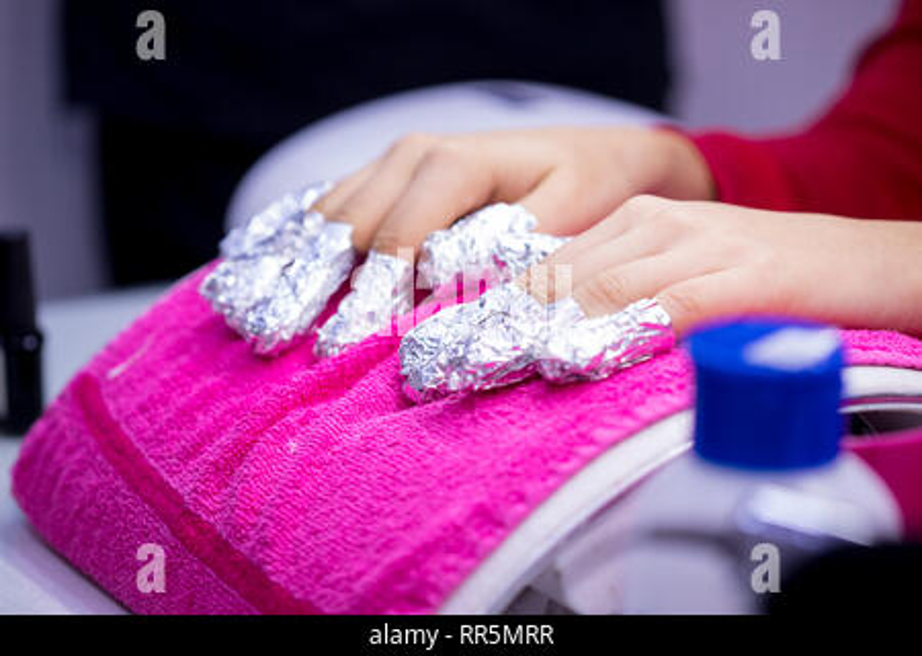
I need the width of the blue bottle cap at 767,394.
4.1 centimeters.
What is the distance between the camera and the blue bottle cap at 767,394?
40.3 centimeters.
